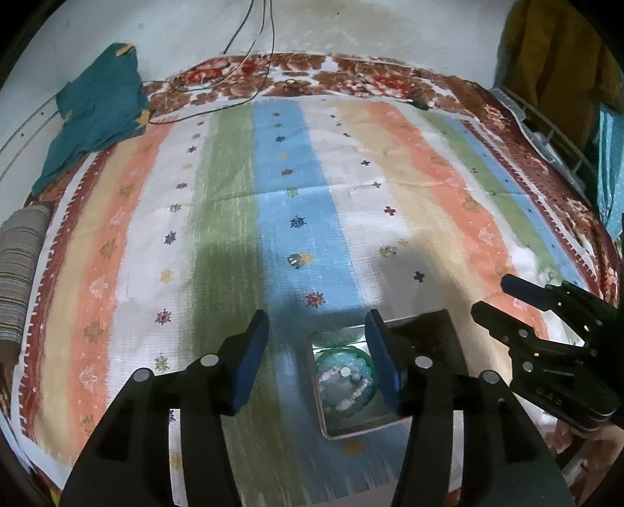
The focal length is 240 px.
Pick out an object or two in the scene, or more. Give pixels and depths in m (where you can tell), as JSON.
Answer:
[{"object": "striped bedspread", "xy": [296, 187], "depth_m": 0.371}, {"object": "rack", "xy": [546, 129]}, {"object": "teal cloth", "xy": [98, 113]}, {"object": "small metal box", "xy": [324, 413]}, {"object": "striped cushion", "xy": [20, 269]}]

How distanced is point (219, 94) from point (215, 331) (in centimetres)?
69.9

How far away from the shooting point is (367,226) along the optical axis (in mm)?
339

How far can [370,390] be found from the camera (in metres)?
0.22

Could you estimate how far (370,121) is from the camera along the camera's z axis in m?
0.53

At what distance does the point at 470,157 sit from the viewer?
0.52 meters

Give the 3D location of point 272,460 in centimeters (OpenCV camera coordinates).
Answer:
(-4.2, 19.4, 16.6)

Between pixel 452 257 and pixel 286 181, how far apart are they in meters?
0.29

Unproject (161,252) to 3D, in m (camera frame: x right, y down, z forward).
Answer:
(-0.215, -0.006, 0.285)

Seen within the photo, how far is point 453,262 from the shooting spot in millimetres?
319

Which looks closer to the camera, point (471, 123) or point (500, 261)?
point (500, 261)

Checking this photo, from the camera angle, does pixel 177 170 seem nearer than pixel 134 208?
No

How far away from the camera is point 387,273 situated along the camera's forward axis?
30.2 centimetres

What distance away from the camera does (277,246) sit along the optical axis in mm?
312

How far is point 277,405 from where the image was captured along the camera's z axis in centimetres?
20.2

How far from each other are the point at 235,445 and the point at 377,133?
0.62m

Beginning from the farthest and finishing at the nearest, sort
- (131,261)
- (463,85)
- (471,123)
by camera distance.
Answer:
(463,85) → (471,123) → (131,261)

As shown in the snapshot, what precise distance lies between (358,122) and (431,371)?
58.9 cm
